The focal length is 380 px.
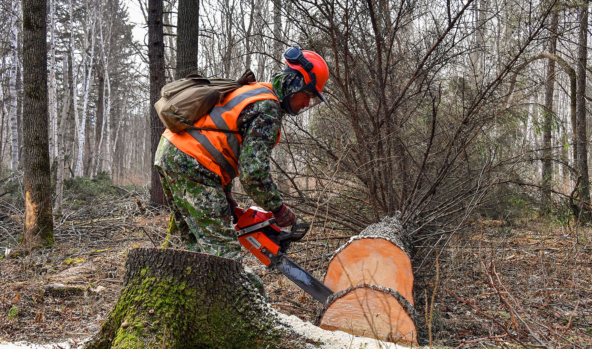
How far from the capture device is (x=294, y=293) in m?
4.34

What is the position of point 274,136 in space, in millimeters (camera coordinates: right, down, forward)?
(-166, -296, 2984)

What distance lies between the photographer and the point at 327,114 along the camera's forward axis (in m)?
6.02

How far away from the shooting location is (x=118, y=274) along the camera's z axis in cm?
466

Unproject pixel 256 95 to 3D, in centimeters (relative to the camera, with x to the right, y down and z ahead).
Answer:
(-31, -61, 298)

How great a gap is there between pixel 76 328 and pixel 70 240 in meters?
3.65

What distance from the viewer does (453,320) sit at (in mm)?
3816

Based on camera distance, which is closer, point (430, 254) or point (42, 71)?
point (430, 254)

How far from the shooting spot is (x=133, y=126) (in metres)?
36.4

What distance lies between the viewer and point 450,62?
5.04 meters

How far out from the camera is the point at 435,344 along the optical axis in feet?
9.17

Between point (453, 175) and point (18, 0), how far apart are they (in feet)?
41.8

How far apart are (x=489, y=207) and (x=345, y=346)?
6981 millimetres

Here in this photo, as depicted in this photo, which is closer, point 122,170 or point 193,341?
point 193,341

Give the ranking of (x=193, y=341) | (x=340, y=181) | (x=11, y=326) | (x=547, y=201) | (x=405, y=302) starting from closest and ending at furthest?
1. (x=193, y=341)
2. (x=405, y=302)
3. (x=11, y=326)
4. (x=340, y=181)
5. (x=547, y=201)

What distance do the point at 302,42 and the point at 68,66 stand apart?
66.5 ft

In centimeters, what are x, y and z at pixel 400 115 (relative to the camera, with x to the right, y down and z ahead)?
(157, -89, 581)

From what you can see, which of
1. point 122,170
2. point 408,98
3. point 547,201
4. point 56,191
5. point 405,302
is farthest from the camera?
point 122,170

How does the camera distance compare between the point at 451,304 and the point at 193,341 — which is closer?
the point at 193,341

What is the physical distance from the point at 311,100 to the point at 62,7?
44.8 feet

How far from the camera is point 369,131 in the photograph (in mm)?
5309

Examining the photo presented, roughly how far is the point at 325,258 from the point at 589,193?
7204 millimetres

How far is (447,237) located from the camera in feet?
14.0
